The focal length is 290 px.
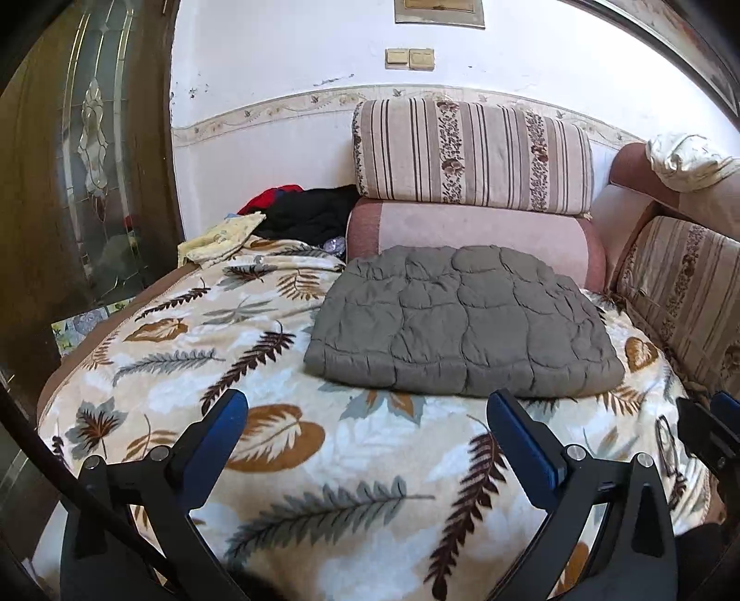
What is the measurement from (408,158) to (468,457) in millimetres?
718

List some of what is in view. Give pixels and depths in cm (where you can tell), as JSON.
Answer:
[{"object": "leaf-patterned blanket", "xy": [286, 462], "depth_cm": 29.1}, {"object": "grey quilted garment", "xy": [462, 323], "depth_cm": 39.4}, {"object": "glass-panelled door", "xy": [97, 152]}]

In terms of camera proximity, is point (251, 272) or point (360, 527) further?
point (251, 272)

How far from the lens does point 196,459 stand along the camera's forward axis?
0.067 meters

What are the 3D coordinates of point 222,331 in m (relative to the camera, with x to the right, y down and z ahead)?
(-0.281, 0.044, 0.495)

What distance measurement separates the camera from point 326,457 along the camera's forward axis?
0.998 ft

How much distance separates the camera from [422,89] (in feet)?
2.484

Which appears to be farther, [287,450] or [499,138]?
[499,138]

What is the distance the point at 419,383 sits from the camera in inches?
14.78

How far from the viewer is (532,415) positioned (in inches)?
13.77

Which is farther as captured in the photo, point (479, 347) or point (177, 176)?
point (177, 176)

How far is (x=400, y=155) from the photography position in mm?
702

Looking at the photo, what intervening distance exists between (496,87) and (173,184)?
4.500ft

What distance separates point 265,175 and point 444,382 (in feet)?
3.414

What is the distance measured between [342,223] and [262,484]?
0.757m

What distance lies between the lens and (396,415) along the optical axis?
1.212 feet

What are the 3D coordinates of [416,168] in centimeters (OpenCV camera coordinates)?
(13.3, -38.5, 71.1)

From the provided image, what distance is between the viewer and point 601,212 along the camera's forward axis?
72.5cm
